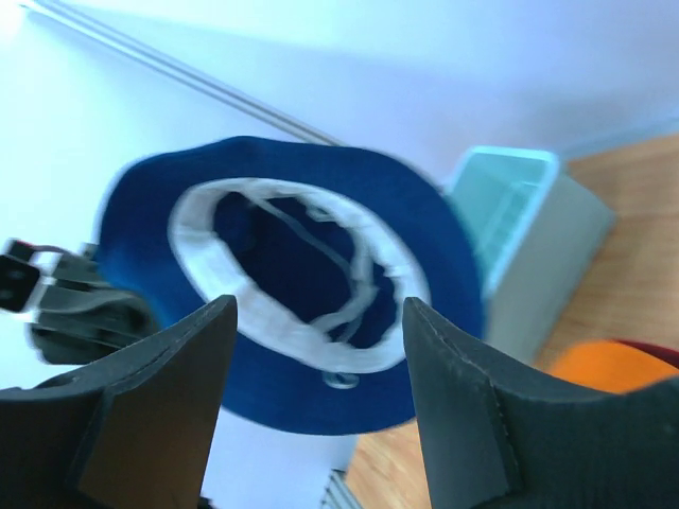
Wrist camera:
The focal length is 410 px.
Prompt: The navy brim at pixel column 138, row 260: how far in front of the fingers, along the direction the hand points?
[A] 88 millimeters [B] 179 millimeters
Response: A

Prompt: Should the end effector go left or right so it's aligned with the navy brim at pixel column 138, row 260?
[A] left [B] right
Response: A

